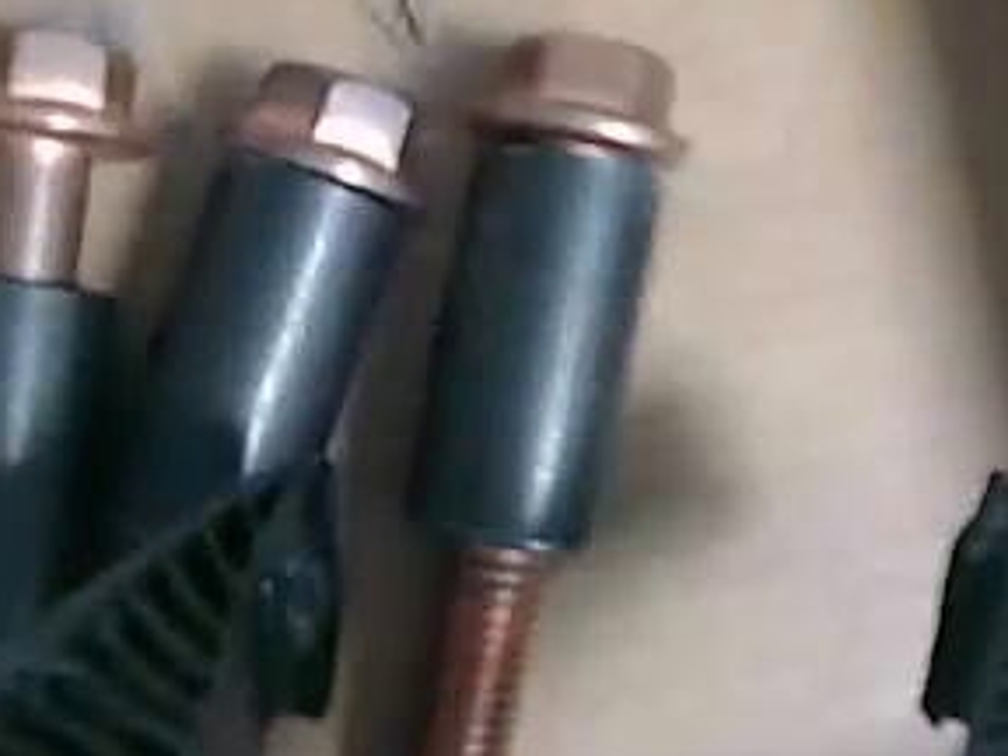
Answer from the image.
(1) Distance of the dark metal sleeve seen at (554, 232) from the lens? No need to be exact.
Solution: Roughly 14 cm.
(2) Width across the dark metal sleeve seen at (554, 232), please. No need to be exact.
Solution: Maybe 2 cm.
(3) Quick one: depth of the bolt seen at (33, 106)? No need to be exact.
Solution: Close to 14 cm.
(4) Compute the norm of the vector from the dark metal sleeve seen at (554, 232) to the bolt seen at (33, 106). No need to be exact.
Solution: Around 5 cm, point to point.
